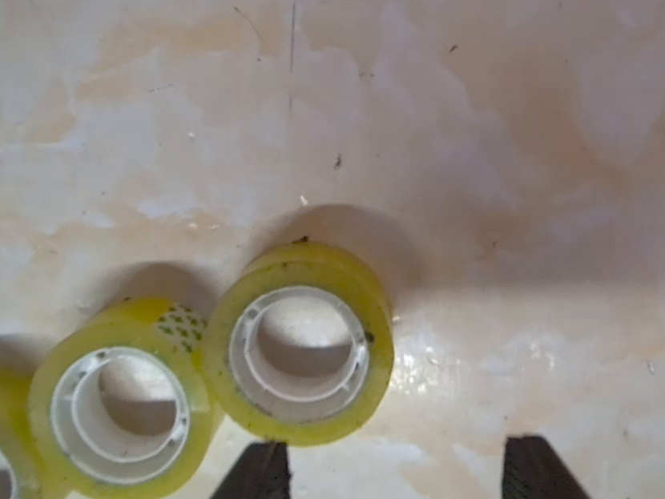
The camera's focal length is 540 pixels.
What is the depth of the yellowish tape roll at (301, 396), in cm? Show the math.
Real size: about 4.9 cm
Edges: (233, 285), (376, 407)
Apparent size = sqrt((376 - 233)^2 + (407 - 285)^2) = 188 px
Distance = focal length * real size / apparent size = 540 * 4.9 / 188 = 14.1 cm
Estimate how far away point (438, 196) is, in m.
0.157
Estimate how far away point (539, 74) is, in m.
0.154
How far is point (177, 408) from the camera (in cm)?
14.7
